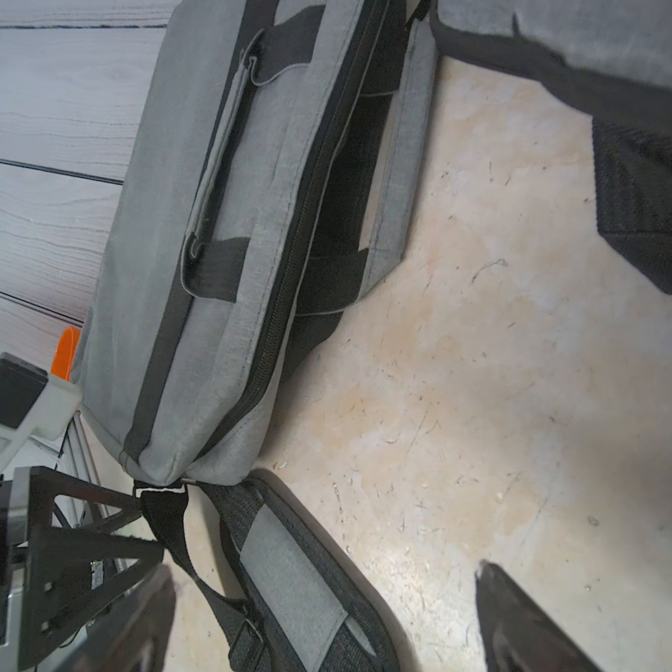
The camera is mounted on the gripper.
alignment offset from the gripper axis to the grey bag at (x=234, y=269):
Left: 2.2 inches, up: 1.1 inches.
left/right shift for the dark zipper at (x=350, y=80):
Right: 0.4 inches.
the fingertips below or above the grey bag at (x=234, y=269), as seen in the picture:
Below.
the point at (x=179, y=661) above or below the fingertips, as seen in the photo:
Below.
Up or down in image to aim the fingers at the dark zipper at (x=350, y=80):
Up.
